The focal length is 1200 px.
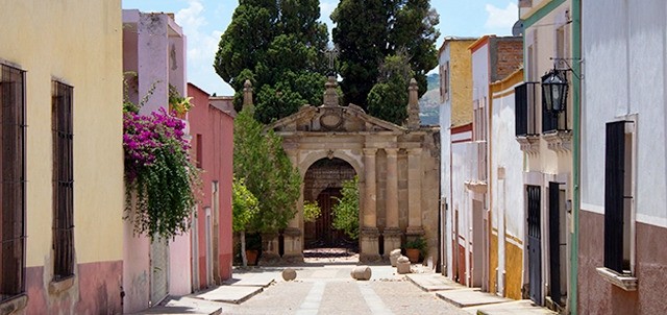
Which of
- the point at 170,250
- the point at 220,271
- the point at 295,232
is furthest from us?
the point at 295,232

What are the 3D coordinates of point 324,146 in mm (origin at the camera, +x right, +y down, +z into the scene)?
(-374, -462, 50812)

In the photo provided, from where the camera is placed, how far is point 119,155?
55.3ft

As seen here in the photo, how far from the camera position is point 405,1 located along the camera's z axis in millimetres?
60531

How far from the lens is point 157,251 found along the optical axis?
2128 centimetres

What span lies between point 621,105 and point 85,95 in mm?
6327

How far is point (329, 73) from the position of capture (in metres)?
62.0

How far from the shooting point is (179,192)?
1816cm

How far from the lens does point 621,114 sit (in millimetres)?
12836

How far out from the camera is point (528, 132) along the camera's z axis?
61.5 ft

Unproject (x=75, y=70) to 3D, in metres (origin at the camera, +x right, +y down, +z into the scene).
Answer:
(-2.98, -1.00, 13.90)

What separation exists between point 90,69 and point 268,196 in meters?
32.8

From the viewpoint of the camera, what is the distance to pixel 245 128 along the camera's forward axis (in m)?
46.3

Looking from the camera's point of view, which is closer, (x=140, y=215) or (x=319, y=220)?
(x=140, y=215)

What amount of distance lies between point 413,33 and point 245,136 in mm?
16555

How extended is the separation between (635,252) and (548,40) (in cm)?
637

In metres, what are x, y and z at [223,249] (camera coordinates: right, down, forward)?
(-3.00, 2.52, 32.91)

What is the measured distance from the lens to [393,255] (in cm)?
4706

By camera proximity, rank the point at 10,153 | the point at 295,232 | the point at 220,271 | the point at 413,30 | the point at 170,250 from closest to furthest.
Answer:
the point at 10,153, the point at 170,250, the point at 220,271, the point at 295,232, the point at 413,30

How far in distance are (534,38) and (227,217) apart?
16.5 meters

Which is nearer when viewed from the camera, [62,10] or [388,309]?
[62,10]

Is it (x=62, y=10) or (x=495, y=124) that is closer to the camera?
(x=62, y=10)

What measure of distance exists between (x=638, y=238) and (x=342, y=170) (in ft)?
158
